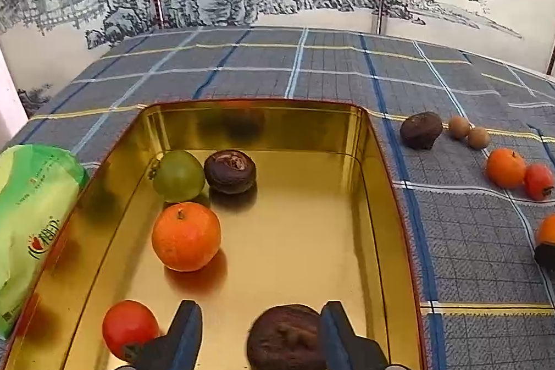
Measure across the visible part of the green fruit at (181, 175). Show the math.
Real size ~ 3.7 cm
Edges: (151, 181), (203, 171)
Size in pixels = sqrt((203 - 151)**2 + (181 - 171)**2) = 53 px
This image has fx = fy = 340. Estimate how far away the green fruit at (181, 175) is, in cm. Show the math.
Distance from the camera = focal length * real size / size in pixels = 340 * 3.7 / 53 = 23.7 cm
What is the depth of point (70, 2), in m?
0.578
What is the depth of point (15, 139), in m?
0.342
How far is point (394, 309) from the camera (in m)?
0.159
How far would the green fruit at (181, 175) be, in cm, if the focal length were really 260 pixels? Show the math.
Distance from the camera = focal length * real size / size in pixels = 260 * 3.7 / 53 = 18.2 cm
